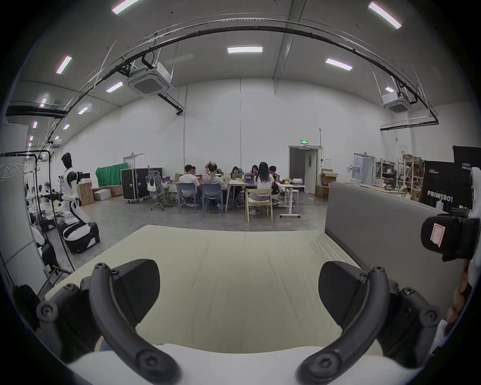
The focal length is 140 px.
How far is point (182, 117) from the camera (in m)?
5.716
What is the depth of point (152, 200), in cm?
492.0
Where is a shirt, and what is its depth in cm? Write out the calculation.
Location: (208, 179)
Edge pixels: (202, 175), (225, 182)
Apparent size = √((225 − 202)² + (182 − 175)²) = 24 px
Physical size ≈ 53.2 cm
Depth = focal length × physical size / apparent size = 140 × 53.2 / 24 = 310.3 cm
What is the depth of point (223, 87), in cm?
537.9
